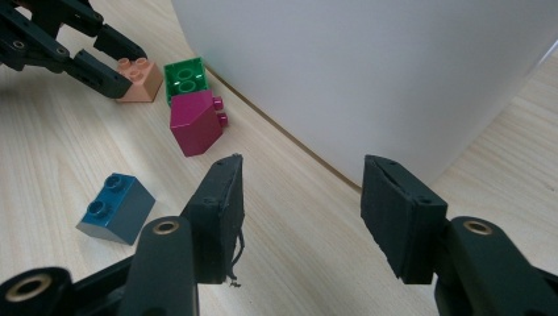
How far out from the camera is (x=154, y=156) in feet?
0.688

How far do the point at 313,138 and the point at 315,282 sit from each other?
3.24 inches

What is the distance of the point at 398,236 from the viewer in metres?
0.077

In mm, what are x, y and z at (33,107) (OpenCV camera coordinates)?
(-216, -44, 250)

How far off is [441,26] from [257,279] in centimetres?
14.0

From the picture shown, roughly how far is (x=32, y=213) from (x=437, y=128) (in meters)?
0.243

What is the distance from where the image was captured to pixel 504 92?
0.333ft

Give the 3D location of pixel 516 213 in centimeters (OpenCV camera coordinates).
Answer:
(13.9, 3.3, 16.6)

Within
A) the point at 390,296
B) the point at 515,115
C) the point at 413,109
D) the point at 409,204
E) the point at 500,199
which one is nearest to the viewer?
the point at 409,204

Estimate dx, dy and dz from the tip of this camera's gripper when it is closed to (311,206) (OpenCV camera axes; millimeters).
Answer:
(11, 24, 66)

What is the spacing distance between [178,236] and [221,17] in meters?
0.158

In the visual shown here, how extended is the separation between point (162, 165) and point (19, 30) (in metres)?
0.125

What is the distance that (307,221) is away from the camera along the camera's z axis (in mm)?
172

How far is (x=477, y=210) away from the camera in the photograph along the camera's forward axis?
0.554 ft

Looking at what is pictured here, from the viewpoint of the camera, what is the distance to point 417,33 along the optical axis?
9.1 centimetres

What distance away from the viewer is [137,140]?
8.66 inches

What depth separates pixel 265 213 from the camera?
0.177m

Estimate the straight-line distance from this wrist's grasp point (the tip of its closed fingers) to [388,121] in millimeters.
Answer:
46

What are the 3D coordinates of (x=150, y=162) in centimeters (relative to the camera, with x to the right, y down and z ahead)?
(-9.2, 0.4, 20.6)

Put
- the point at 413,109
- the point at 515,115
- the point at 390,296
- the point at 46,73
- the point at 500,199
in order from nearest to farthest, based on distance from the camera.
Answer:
the point at 413,109 → the point at 390,296 → the point at 500,199 → the point at 515,115 → the point at 46,73

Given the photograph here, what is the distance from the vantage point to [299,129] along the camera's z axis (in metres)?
0.186

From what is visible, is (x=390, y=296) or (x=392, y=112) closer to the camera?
(x=392, y=112)

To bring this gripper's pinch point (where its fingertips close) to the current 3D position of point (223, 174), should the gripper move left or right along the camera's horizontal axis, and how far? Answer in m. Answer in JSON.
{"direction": "left", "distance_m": 0.026}

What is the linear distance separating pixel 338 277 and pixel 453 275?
9.6 cm

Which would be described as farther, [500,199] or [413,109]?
[500,199]

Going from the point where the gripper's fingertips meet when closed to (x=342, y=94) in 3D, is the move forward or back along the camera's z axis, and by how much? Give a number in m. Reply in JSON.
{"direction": "forward", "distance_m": 0.022}

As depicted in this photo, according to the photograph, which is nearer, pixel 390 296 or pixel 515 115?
pixel 390 296
